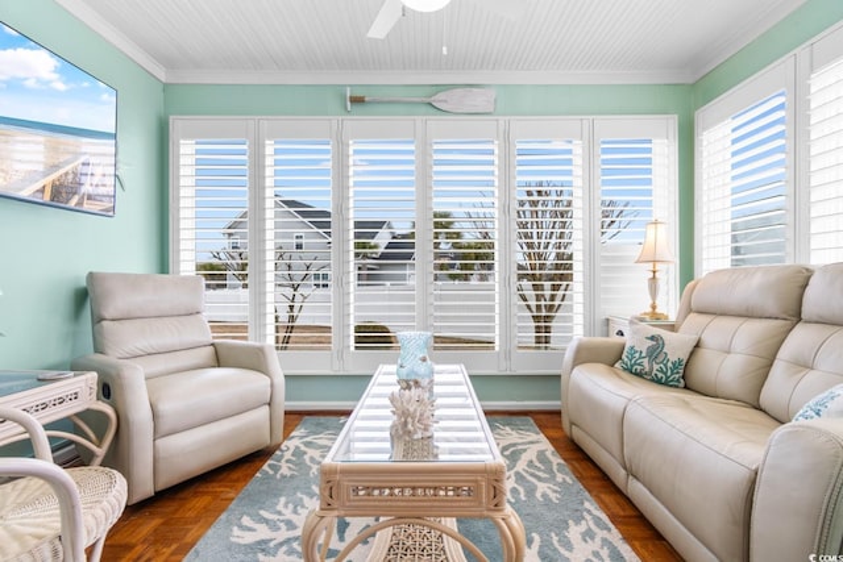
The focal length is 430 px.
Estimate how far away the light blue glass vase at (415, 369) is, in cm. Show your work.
Edge pixels: (430, 332), (430, 398)
Physical size ≈ 29.9 cm
Size in pixels = 398 − 332 = 66 px
Depth = focal length × physical size ÷ size in pixels = 430 × 29.9 ÷ 66 = 194.8 cm
